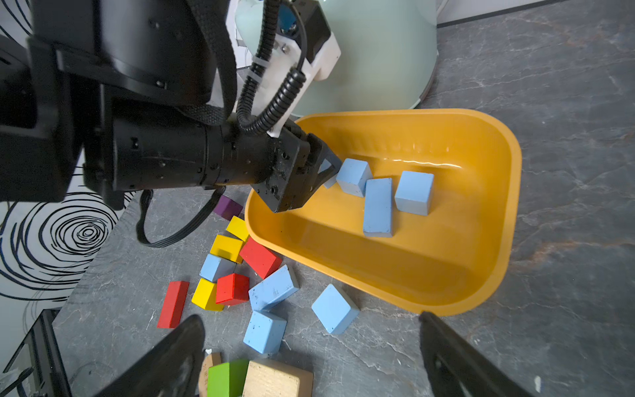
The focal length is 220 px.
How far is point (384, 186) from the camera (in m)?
0.25
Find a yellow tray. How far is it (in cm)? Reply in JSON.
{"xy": [498, 171], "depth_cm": 18.1}
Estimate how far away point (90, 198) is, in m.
0.57
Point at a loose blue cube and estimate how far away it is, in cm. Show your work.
Pixel: (334, 309)
Edge pixels: (320, 321), (349, 297)
Size in pixels = √((349 − 320)² + (321 − 297)²) = 38 px
Actual size ≈ 3.4 cm
Depth = focal length × actual size ÷ size in pixels = 220 × 3.4 ÷ 38 = 19.7 cm
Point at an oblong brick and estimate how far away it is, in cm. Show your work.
Pixel: (377, 206)
Edge pixels: (377, 236), (378, 179)
Size in pixels = √((378 − 377)² + (236 − 179)²) = 57 px
Actual size ≈ 6.2 cm
Depth = focal length × actual size ÷ size in pixels = 220 × 6.2 ÷ 57 = 23.9 cm
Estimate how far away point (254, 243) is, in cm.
30.5
